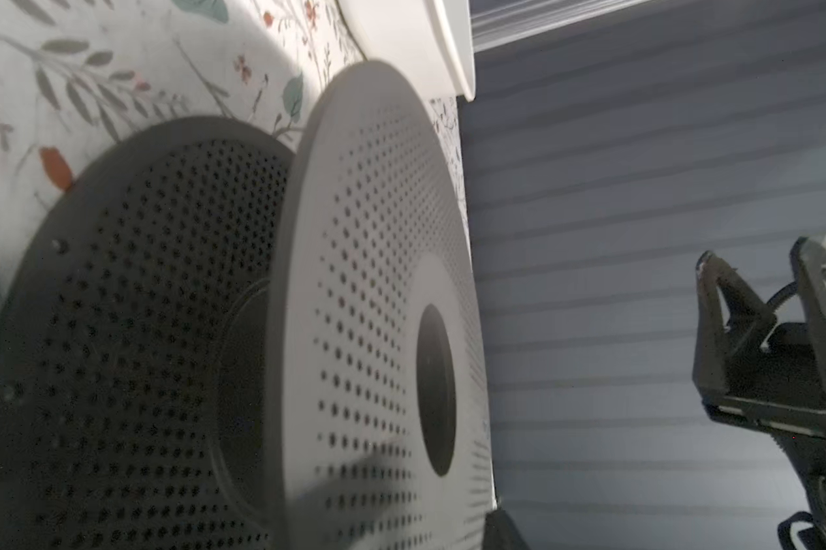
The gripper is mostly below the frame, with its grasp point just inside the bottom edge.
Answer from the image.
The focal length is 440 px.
**Question:** Please report the distance between the fingertips and the grey perforated spool at column 377, row 393. Answer in centimetres. No need to be exact. Answer in JSON.
**Answer:** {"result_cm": 3}

